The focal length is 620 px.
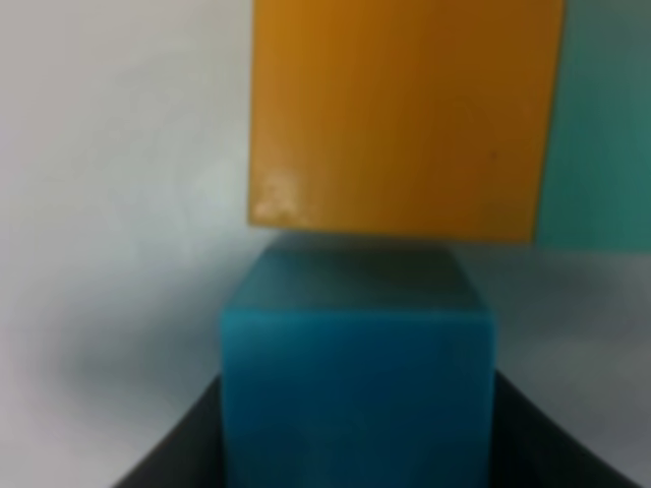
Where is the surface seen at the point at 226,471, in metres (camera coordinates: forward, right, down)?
(0.101, -0.016, 0.037)

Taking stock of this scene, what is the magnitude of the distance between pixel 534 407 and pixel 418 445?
0.073 ft

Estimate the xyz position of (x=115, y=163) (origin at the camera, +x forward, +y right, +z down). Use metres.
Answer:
(0.125, -0.043, -0.016)

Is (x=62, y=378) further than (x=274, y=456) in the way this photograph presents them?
Yes

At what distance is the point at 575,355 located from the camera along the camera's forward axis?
0.129 metres

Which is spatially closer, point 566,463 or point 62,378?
point 566,463

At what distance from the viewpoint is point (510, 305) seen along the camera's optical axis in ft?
0.420

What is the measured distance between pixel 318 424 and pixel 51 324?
0.069m

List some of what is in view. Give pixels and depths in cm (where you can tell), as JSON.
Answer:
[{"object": "orange cube", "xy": [402, 113]}, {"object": "blue cube", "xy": [356, 386], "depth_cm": 9.5}]

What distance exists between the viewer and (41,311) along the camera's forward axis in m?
0.133

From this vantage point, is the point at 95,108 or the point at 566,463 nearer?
the point at 566,463

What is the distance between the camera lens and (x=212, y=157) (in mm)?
125

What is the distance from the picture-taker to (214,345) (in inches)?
5.24

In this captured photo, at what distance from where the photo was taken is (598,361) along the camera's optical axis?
0.128 m

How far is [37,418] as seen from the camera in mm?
137

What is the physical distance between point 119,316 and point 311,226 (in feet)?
0.198

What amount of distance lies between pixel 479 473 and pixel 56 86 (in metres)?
0.106

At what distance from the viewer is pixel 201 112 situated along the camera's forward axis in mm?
123
